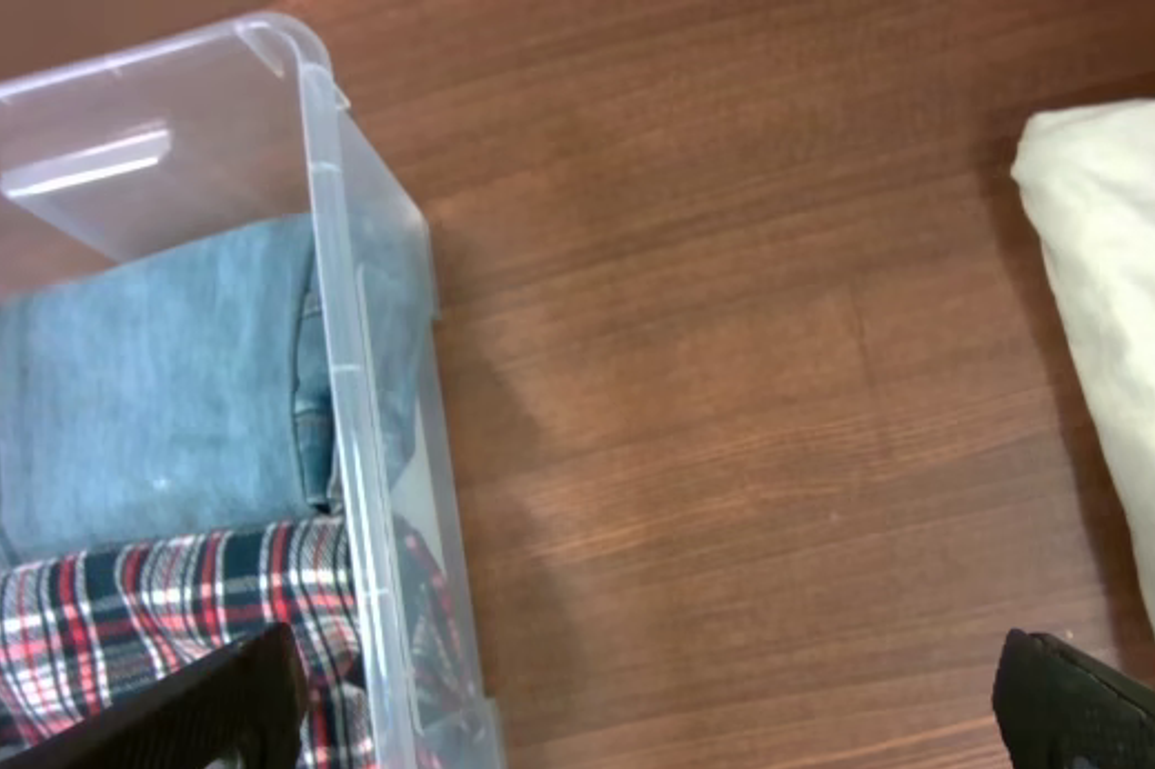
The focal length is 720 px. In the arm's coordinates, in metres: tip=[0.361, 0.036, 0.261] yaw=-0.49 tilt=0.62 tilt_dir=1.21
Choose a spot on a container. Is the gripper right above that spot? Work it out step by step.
Container: at (187, 136)
Going straight down, the gripper lands at: (717, 565)
Error right in the picture ≈ -0.239 m
Error up in the picture ≈ 0.192 m
Picture right, in the arm's axes = (cos(yaw), sin(yaw)) = (cos(-0.49), sin(-0.49)) = (0.882, -0.471)
Picture up, in the arm's axes = (-sin(yaw), cos(yaw)) = (0.471, 0.882)
Move = error right * picture right + error up * picture up = -0.239 * (0.882, -0.471) + 0.192 * (0.471, 0.882) = (-0.120, 0.282) m
Target = tip + move = (0.361, 0.036) + (-0.120, 0.282) = (0.241, 0.318) m
Distance to move = sqrt((-0.120)^2 + 0.282^2) = 0.306 m
Lined up (within 0.02 m)? 0.306 >= 0.02, so no
